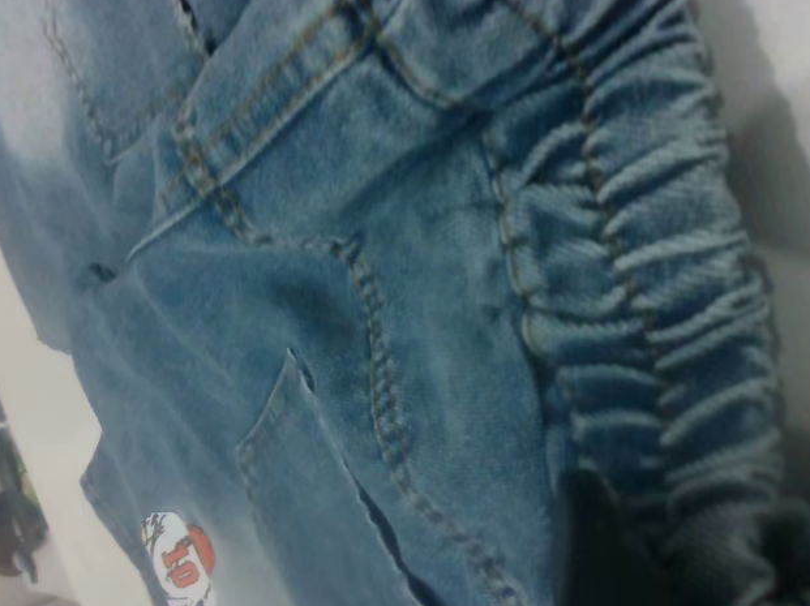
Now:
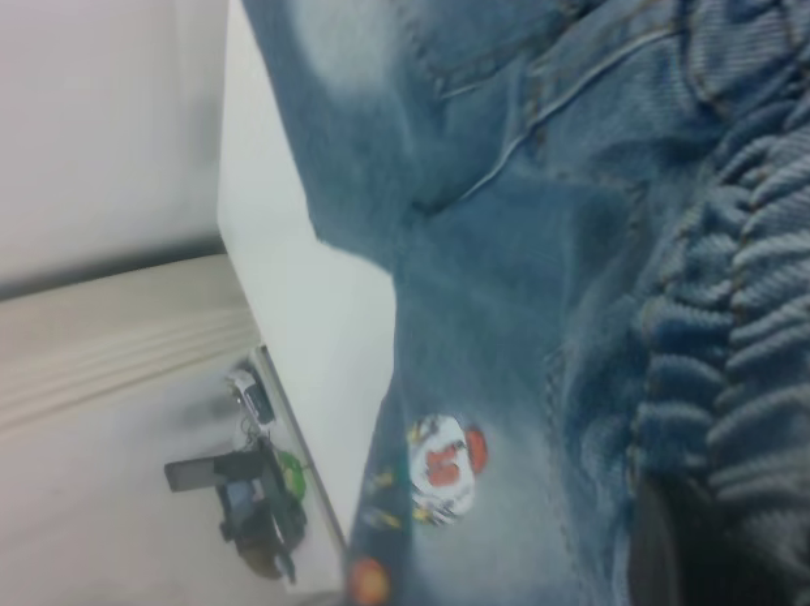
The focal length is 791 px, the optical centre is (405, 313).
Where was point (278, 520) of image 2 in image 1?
[17, 520]
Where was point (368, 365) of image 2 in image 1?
[96, 440]
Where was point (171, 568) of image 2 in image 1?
out of view
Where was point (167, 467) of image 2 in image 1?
out of view
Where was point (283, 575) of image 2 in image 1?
[23, 573]
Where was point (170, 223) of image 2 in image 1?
out of view
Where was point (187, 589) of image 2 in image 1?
out of view
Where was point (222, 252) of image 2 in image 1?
out of view
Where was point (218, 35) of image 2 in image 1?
out of view
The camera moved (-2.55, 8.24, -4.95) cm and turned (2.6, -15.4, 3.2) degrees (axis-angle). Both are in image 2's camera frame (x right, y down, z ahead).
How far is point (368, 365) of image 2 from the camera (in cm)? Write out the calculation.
Same point in image 1: (96, 440)
Lens distortion: small
With the camera's turn undone = (96, 440) rotated by (-2.6, 15.4, -3.2) degrees = (329, 479)
Parallax in y = 479 - 365 = 114 px
Pixels from centre = 479 - 313 = 166 px
Depth = (focal length * move down - pixels from centre * move ahead) / parallax = (791 * 8.24 - 166 * (-4.95)) / 114 = (6517.84 - (-821.7)) / 114 = 7339.54 / 114 = 64.4 cm
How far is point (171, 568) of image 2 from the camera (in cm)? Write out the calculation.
Same point in image 1: out of view, so can't triangulate
Depth by eye ~ 300.6 cm
